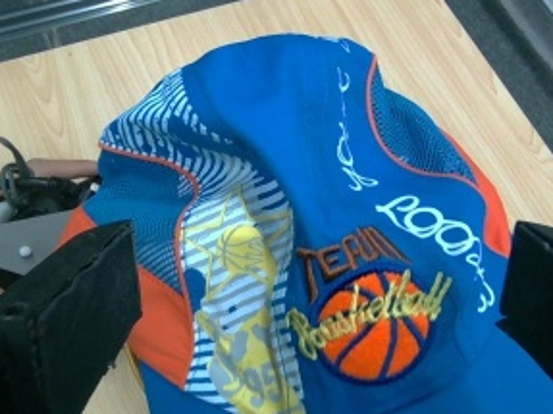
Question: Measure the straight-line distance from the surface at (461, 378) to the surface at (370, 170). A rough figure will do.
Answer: About 3 in.

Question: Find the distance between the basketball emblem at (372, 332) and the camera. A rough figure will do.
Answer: About 4 in.

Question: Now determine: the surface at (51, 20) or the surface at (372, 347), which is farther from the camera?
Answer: The surface at (51, 20).

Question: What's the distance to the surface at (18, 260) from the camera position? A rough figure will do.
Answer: About 9 in.

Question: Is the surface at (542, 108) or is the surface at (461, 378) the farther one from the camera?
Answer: The surface at (542, 108).

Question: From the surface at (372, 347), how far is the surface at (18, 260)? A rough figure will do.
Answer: About 8 in.

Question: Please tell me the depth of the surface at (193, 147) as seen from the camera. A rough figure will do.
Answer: About 6 in.

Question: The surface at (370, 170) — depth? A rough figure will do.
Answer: About 6 in.

